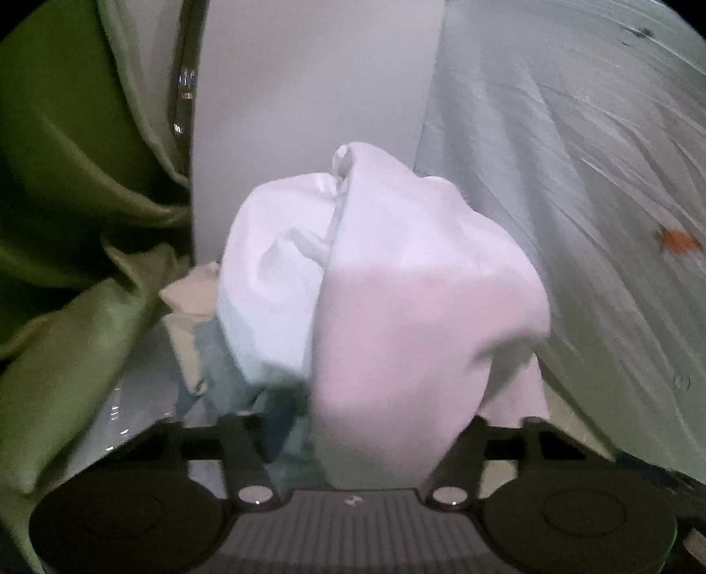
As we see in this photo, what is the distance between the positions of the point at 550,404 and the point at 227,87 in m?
0.650

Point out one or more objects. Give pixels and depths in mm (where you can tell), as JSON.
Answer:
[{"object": "white garment", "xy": [397, 300], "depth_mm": 129}, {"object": "clear plastic bag", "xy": [123, 411]}, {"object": "white wall panel", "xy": [309, 111], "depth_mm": 408}]

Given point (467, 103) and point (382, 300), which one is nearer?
point (382, 300)

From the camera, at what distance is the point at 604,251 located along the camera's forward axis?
1.124 feet

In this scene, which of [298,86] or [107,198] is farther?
[298,86]

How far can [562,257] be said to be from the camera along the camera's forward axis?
0.401 m

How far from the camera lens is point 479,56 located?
1.280 ft

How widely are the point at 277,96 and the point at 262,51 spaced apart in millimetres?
72

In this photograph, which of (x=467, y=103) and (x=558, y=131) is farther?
(x=467, y=103)

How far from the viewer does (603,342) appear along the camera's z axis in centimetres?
37.0

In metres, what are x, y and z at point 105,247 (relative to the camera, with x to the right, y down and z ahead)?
(-0.241, -0.066, 0.255)

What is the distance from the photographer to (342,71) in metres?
0.391

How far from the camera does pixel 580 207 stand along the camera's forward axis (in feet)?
1.173

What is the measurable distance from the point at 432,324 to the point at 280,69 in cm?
41.2

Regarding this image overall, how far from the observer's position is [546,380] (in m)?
0.475

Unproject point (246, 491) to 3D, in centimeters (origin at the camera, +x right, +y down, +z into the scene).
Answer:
(-2.1, 3.7, 5.8)

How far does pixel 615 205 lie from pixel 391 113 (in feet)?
1.284

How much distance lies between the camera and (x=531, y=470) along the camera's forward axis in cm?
6.4
